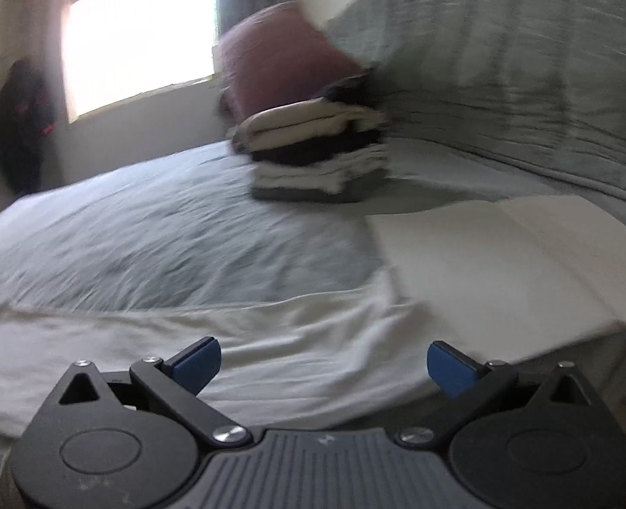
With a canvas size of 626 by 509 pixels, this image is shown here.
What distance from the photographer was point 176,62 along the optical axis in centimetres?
221.0

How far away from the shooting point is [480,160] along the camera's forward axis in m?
0.519

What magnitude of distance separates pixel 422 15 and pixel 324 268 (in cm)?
85.9

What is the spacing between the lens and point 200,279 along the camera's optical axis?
0.288 meters

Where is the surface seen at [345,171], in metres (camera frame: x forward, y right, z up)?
(0.428, 0.044, 0.113)

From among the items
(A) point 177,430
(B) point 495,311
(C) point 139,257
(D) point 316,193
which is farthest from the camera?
(D) point 316,193

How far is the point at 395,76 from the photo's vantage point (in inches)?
32.09

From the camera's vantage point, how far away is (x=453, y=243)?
10.73 inches

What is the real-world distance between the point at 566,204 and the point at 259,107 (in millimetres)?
810

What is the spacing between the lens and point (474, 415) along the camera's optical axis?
0.200ft

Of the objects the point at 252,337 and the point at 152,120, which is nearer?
the point at 252,337

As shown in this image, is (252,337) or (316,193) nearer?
(252,337)

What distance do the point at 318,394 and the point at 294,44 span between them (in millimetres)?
958

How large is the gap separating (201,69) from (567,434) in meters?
2.977

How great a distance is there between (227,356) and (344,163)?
316 mm

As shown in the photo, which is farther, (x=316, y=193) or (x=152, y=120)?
(x=152, y=120)

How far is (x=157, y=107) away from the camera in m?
2.209

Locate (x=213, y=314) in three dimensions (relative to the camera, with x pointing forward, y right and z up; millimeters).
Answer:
(228, -74, -44)

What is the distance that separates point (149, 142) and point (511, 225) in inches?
105.57

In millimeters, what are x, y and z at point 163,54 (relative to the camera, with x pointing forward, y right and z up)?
(2132, -1284, 1715)

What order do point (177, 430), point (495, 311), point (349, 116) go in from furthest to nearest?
point (349, 116)
point (495, 311)
point (177, 430)

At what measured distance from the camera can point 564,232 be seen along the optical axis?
26.1 centimetres

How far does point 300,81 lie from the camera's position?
797 millimetres
